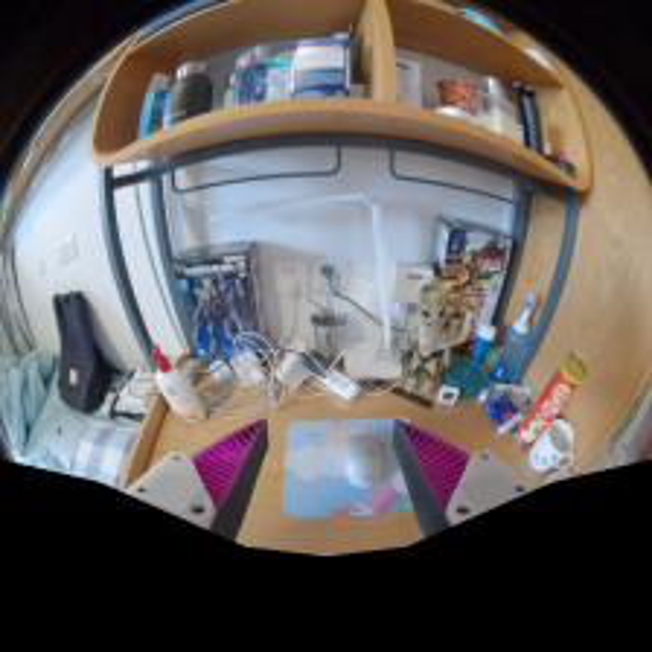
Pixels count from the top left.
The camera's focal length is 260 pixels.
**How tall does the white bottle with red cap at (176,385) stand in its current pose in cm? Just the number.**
15.5

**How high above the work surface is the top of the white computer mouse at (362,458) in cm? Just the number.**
4.3

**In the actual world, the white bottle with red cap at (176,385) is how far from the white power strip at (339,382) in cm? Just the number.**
34.0

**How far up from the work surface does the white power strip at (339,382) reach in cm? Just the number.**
4.9

